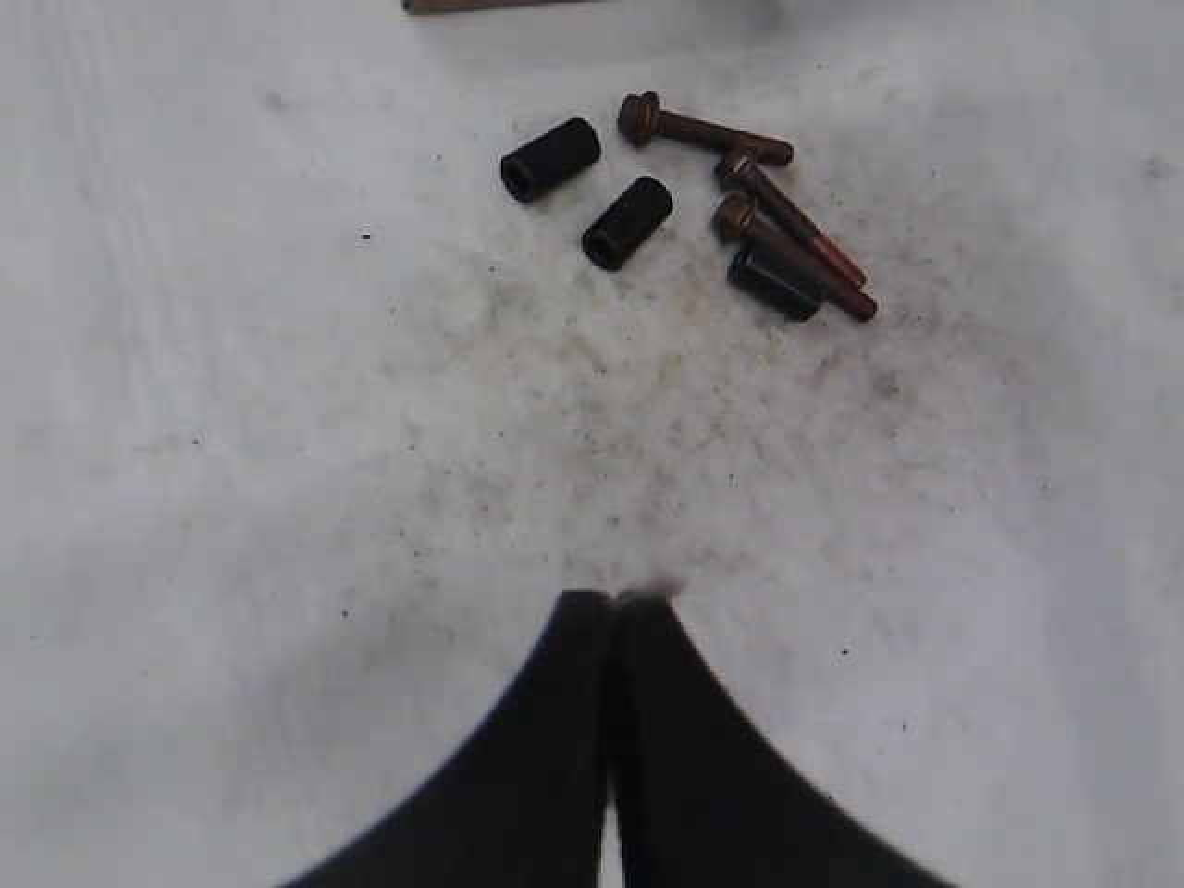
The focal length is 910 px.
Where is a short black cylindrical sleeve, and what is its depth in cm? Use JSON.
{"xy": [552, 161], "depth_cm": 31.8}
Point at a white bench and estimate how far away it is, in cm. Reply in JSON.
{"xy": [224, 465], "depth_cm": 26.4}
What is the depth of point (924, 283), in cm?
38.1
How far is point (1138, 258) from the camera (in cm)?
43.2
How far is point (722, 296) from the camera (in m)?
0.34
